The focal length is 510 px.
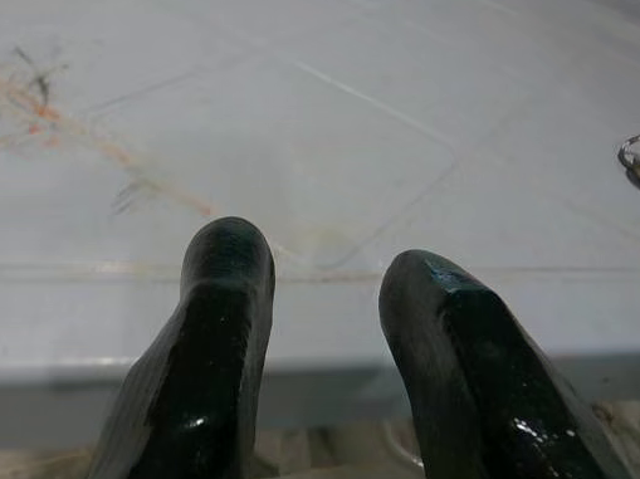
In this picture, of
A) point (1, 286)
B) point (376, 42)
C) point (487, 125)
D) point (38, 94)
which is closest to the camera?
point (1, 286)

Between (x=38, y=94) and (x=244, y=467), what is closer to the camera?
(x=244, y=467)

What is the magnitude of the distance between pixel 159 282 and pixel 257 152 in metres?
0.07

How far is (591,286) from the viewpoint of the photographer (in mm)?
192

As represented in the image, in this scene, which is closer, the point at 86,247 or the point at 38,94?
the point at 86,247

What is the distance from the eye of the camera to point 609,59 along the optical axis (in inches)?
14.98

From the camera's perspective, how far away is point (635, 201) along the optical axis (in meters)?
0.24

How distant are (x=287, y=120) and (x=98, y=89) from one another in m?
0.08

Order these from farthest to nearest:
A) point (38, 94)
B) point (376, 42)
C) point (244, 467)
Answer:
point (376, 42) → point (38, 94) → point (244, 467)

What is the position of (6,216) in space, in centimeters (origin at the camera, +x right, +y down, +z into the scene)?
(-9.5, -0.7, 15.0)

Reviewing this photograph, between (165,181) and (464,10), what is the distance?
0.987 ft

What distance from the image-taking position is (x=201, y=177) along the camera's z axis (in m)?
0.18

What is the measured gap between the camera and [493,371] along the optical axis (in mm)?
64

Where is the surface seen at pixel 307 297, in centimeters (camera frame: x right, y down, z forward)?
(-0.4, 1.8, 15.6)

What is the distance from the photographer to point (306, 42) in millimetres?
278

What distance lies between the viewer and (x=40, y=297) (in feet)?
0.44

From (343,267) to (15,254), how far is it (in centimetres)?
9.8

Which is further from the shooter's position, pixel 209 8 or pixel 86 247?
pixel 209 8

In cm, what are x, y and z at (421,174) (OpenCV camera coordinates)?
(4.2, -2.7, 21.5)

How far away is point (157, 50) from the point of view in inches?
9.24

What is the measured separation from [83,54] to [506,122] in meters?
0.21

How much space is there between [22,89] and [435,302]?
0.617ft

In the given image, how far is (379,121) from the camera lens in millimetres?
237
